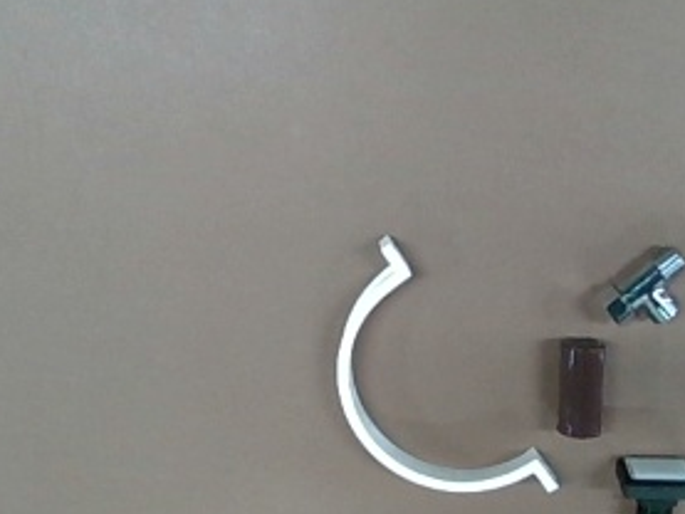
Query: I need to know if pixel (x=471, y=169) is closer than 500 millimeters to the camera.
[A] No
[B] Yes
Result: [A] No
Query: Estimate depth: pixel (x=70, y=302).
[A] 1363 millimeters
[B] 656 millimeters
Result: [B] 656 millimeters
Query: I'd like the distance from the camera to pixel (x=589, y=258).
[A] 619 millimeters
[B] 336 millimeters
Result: [A] 619 millimeters
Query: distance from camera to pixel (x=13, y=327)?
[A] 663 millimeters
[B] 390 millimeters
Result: [A] 663 millimeters
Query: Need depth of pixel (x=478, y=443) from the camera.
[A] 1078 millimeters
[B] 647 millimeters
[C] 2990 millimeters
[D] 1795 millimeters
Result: [B] 647 millimeters
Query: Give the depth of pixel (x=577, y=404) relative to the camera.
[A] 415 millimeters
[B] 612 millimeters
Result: [B] 612 millimeters
